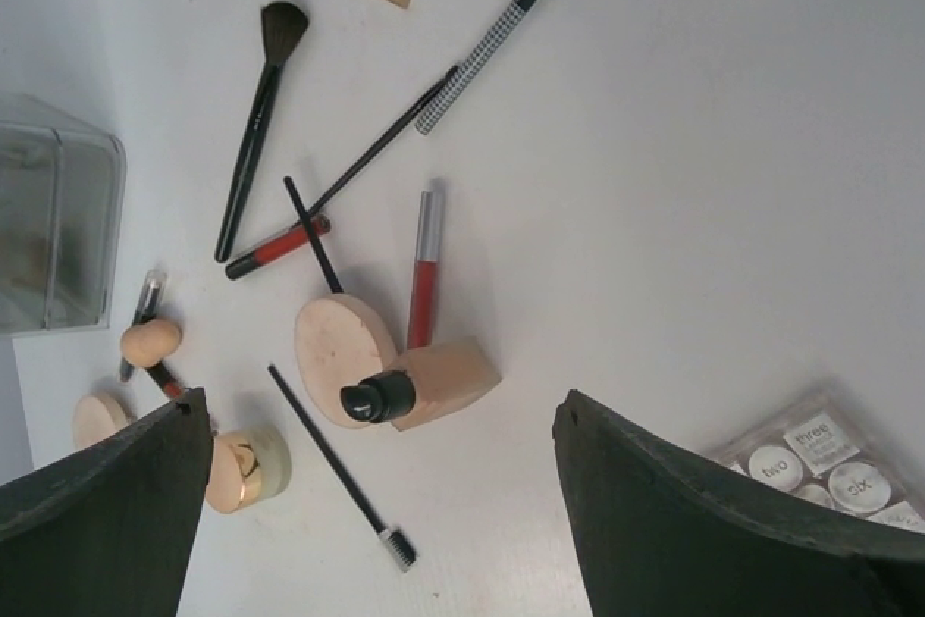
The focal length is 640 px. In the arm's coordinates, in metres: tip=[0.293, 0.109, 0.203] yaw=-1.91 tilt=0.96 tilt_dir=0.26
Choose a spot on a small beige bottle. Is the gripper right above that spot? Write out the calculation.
Small beige bottle: pixel (442, 375)
Spot straight below the gripper: (644, 316)
Gap right in the picture ≈ -0.085 m
Gap up in the picture ≈ -0.033 m
Picture right, in the arm's axes = (cos(yaw), sin(yaw)) = (cos(-1.91), sin(-1.91)) = (-0.333, -0.943)
Picture up, in the arm's axes = (-sin(yaw), cos(yaw)) = (0.943, -0.333)
Move = gap right × picture right + gap up × picture up = -0.085 × (-0.333, -0.943) + (-0.033) × (0.943, -0.333) = (-0.003, 0.091) m
New position = tip + move = (0.293, 0.109) + (-0.003, 0.091) = (0.290, 0.200) m
Length of the move = √((-0.003)² + 0.091²) = 0.091 m
Lined up (within 0.02 m)? 0.091 ≥ 0.02, so no
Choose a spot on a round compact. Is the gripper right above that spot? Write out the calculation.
Round compact: pixel (775, 467)
Spot straight below the gripper: (644, 316)
Gap right in the picture ≈ 0.061 m
Gap up in the picture ≈ -0.059 m
Picture right, in the arm's axes = (cos(yaw), sin(yaw)) = (cos(-1.91), sin(-1.91)) = (-0.333, -0.943)
Picture up, in the arm's axes = (-sin(yaw), cos(yaw)) = (0.943, -0.333)
Move = gap right × picture right + gap up × picture up = 0.061 × (-0.333, -0.943) + (-0.059) × (0.943, -0.333) = (-0.076, -0.038) m
New position = tip + move = (0.293, 0.109) + (-0.076, -0.038) = (0.217, 0.071) m
Length of the move = √((-0.076)² + (-0.038)²) = 0.085 m
Lined up (within 0.02 m)? 0.085 ≥ 0.02, so no
